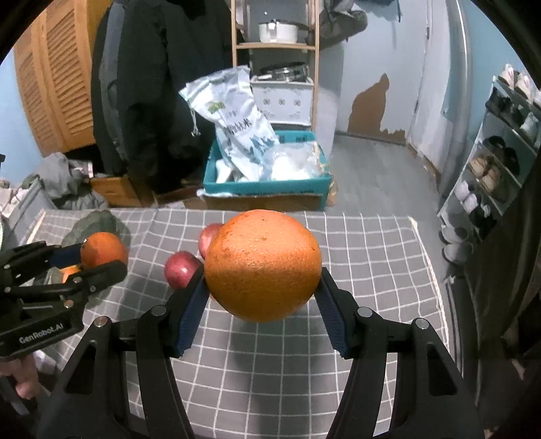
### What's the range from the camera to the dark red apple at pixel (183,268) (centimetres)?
28.6 cm.

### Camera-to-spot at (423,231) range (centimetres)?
83.6 cm.

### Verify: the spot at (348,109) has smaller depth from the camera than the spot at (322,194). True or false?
False.

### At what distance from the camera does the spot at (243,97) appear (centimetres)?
55.6 cm.

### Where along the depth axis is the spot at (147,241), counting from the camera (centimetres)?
37.3 cm.

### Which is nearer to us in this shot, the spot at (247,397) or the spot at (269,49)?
The spot at (247,397).

